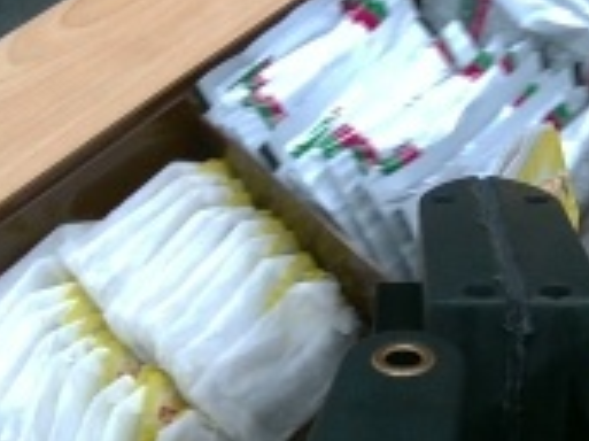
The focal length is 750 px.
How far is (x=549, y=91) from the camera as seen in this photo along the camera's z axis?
0.237 meters

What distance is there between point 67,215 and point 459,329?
0.624 feet

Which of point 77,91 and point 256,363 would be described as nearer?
point 256,363

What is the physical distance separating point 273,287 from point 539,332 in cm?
16.2

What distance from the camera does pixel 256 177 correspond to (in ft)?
0.844

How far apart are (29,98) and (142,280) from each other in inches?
5.45

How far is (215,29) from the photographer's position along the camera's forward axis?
35.4 centimetres

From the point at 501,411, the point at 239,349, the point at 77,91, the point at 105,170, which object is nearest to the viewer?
the point at 501,411

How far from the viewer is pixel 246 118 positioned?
0.250m

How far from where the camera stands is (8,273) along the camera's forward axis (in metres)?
0.247

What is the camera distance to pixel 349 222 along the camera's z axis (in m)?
0.244

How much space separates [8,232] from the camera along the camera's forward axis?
0.244m

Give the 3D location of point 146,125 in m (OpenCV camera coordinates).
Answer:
(-0.046, -0.030, 0.256)

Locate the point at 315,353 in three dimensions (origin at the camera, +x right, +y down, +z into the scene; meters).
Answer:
(0.007, 0.043, 0.242)

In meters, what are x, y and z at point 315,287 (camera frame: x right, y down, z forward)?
(0.007, 0.022, 0.245)

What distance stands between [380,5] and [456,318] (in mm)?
201

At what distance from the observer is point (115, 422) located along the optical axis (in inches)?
8.90

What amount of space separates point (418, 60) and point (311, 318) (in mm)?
96

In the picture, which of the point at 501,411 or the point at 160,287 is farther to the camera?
the point at 160,287

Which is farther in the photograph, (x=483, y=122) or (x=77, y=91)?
(x=77, y=91)

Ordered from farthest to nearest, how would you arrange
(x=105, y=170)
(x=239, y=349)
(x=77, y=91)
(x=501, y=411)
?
(x=77, y=91), (x=105, y=170), (x=239, y=349), (x=501, y=411)

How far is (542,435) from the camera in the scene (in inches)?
3.38

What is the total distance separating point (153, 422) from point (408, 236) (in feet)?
0.311
